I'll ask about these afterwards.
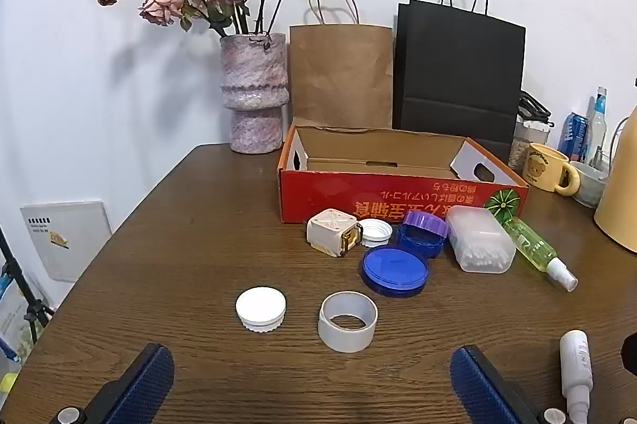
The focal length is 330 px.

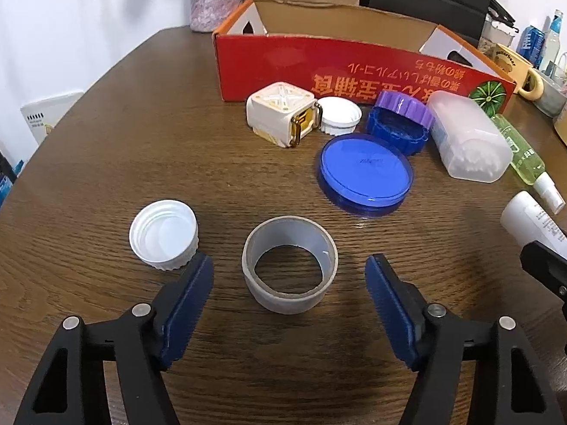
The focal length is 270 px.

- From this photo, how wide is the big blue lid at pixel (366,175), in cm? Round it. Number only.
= 6
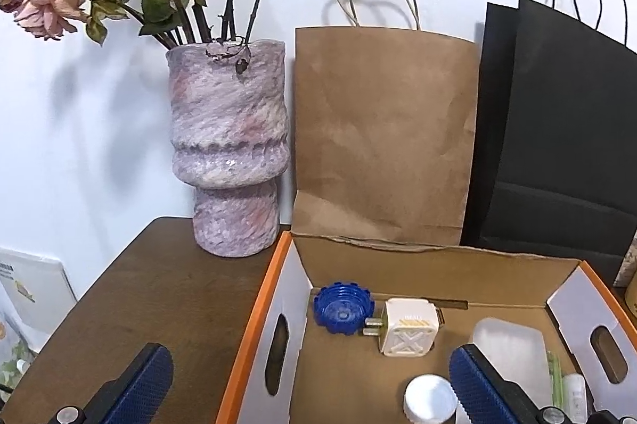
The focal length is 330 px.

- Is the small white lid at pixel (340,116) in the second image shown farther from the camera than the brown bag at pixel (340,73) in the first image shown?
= no
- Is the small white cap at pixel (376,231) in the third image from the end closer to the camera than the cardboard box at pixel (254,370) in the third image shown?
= no
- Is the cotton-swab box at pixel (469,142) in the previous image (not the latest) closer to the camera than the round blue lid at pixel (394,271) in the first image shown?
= yes
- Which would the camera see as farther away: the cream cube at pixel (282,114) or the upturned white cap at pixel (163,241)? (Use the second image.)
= cream cube
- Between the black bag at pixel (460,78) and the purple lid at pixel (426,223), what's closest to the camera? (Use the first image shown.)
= purple lid
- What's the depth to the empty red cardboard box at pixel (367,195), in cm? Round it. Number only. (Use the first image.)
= 37
